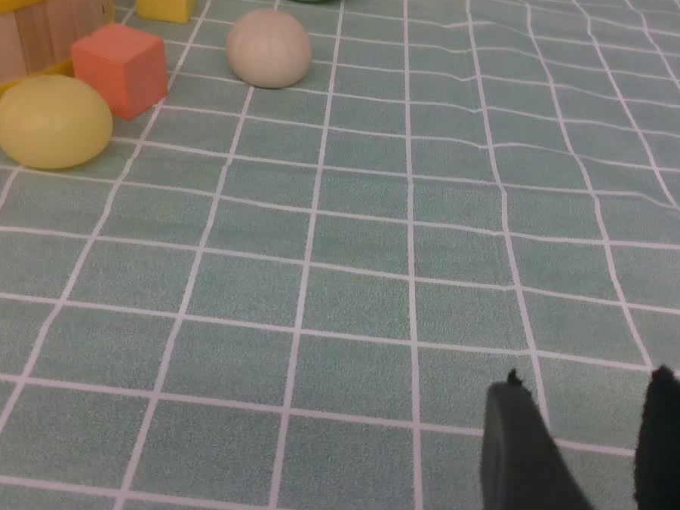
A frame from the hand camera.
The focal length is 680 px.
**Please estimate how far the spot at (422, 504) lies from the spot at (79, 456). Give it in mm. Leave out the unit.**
117

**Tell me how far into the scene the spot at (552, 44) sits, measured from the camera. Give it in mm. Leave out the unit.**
498

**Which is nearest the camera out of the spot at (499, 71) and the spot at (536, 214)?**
spot at (536, 214)

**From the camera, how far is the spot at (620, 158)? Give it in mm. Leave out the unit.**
392

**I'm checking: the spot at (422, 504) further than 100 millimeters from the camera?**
yes

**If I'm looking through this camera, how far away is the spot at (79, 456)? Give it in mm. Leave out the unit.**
230

